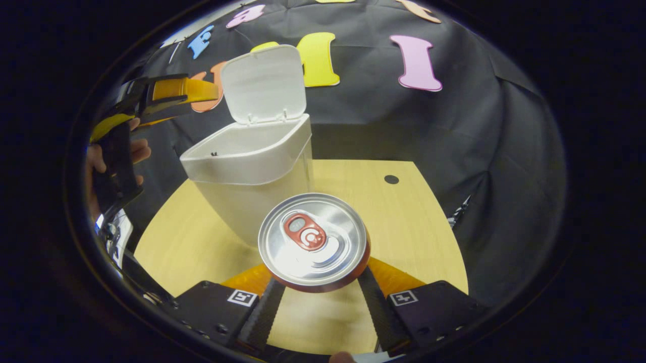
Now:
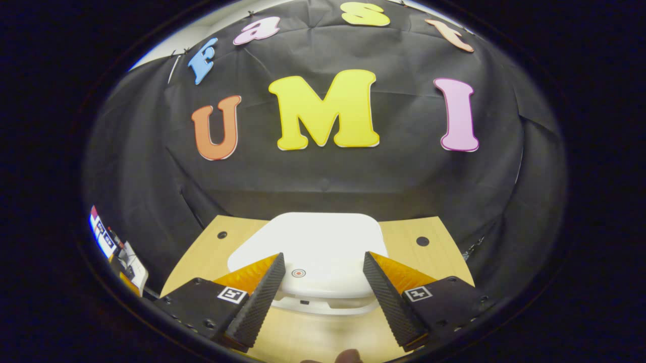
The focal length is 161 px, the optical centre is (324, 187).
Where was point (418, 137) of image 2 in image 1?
[376, 77]
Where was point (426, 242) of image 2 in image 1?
[395, 180]
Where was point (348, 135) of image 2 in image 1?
[312, 77]
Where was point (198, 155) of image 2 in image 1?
[190, 111]
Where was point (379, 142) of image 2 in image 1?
[340, 81]
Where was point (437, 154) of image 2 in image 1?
[396, 89]
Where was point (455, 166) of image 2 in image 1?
[420, 105]
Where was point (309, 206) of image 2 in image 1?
hidden
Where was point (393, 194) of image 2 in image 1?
[357, 129]
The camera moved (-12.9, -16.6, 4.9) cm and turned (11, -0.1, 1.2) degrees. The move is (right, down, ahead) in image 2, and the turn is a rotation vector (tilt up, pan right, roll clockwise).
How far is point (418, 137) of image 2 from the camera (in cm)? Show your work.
In image 1: (376, 77)
Lens distortion: too large to triangulate
Depth: about 42.7 cm
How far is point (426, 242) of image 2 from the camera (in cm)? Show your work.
In image 1: (395, 180)
Lens distortion: too large to triangulate
Depth: about 49.0 cm
